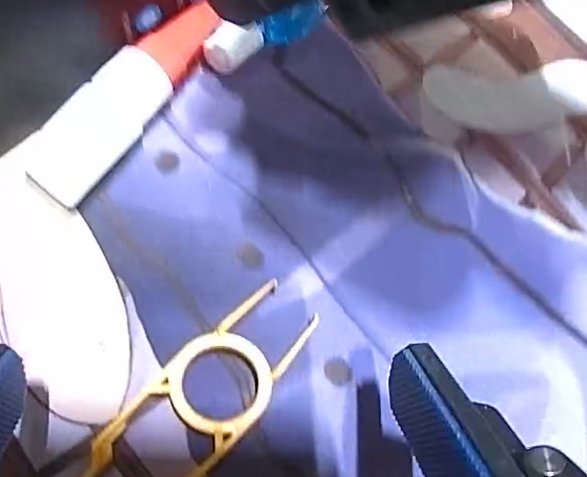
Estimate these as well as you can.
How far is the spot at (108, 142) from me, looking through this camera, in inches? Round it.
~6 inches.

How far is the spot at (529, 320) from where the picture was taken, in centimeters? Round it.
~16 centimeters.

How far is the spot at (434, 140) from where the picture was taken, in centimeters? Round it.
~18 centimeters.

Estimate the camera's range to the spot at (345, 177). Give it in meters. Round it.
~0.17 meters.

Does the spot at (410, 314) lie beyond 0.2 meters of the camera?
Nope.

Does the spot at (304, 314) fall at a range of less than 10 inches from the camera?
Yep.

